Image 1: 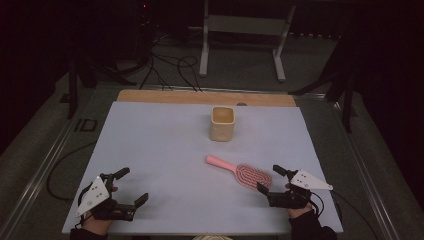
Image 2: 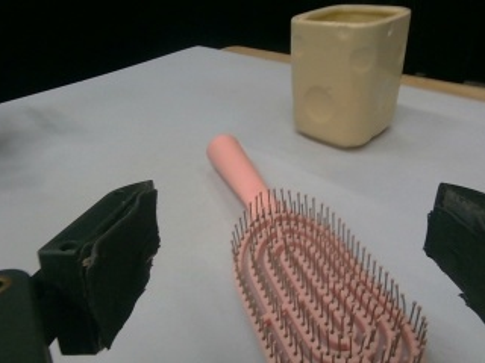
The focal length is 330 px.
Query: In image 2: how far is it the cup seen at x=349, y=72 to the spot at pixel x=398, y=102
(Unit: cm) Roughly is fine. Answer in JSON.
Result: {"answer_cm": 15}
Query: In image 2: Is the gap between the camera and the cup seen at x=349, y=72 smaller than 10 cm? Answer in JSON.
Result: {"answer": false}
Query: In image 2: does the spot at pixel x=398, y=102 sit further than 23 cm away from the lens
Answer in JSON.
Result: {"answer": true}
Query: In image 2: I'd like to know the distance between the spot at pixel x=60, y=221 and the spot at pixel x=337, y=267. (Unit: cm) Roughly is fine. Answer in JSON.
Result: {"answer_cm": 21}
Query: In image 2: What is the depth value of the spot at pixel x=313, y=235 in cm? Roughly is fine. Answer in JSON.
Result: {"answer_cm": 20}
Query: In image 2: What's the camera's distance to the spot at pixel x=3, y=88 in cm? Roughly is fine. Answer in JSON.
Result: {"answer_cm": 61}
